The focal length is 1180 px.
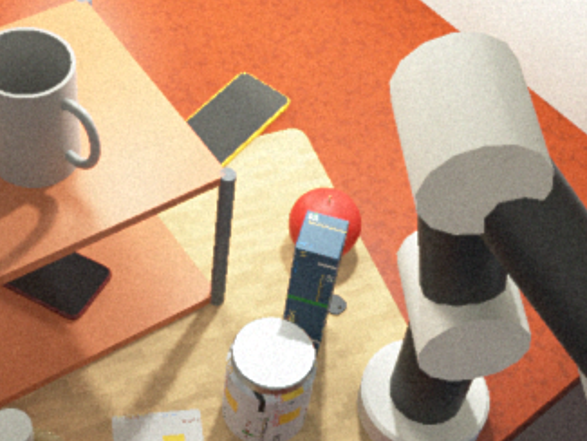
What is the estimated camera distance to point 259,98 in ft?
4.656

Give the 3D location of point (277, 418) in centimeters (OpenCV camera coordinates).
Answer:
(-1.5, 18.5, 109.3)

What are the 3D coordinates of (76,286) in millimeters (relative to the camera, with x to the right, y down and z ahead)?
(-222, 68, 1210)

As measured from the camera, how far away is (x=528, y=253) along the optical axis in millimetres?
854

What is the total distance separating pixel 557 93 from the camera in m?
1.460

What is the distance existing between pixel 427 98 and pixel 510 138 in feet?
0.234

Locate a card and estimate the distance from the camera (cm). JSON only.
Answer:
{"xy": [158, 438], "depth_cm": 113.3}

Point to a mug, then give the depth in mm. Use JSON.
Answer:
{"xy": [33, 123], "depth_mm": 987}

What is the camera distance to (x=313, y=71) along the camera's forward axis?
1.470 m

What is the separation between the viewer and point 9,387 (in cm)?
113.8

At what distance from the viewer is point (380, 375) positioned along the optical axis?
1.164 meters

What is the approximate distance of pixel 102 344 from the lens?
3.869 feet

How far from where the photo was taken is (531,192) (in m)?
0.832
